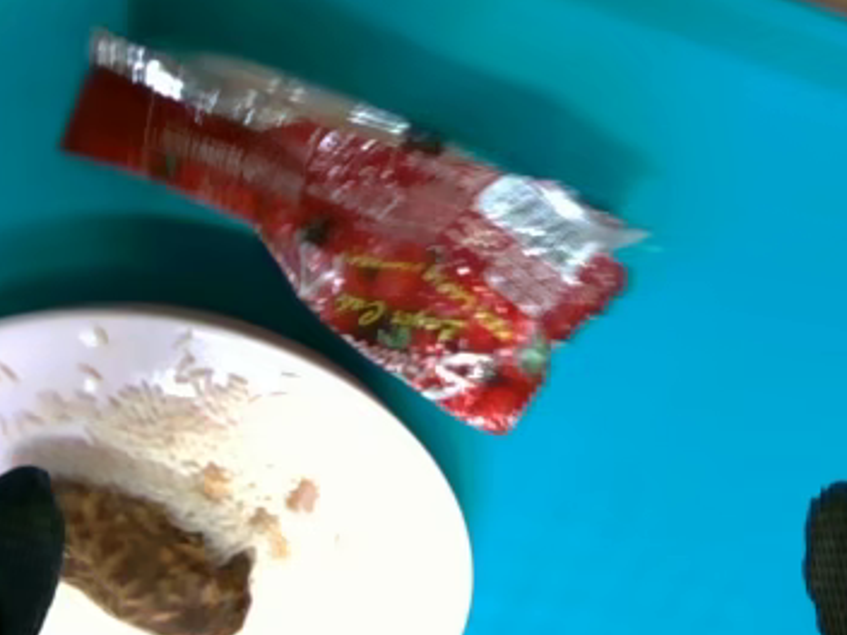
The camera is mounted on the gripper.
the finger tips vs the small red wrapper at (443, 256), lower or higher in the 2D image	Lower.
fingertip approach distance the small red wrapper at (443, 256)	0.086 m.
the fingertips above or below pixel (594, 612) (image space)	Above.
